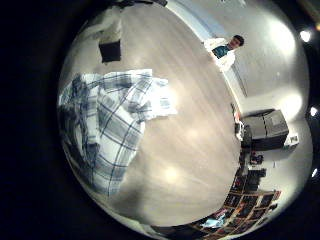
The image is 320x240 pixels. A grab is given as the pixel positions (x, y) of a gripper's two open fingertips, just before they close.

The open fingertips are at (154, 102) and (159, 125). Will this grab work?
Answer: No

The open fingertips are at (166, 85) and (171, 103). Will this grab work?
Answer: No

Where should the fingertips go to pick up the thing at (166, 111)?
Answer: [[167, 104], [170, 119]]

